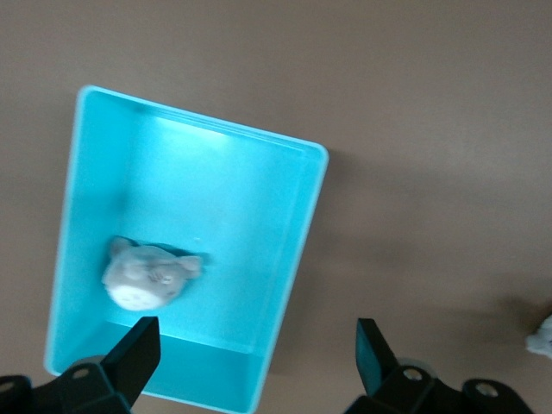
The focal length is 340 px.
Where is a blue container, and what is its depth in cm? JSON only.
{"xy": [219, 189], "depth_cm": 43.1}
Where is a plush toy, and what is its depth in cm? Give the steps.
Location: (147, 275)
Edges: (106, 270), (184, 284)
Apparent size = √((184 − 106)² + (284 − 270)²) = 79 px
Real size ≈ 9.2 cm
Depth = focal length × real size ÷ apparent size = 340 × 9.2 ÷ 79 = 39.6 cm
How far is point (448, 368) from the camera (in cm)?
49.1
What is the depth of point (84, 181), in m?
0.352
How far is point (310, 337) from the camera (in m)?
0.478
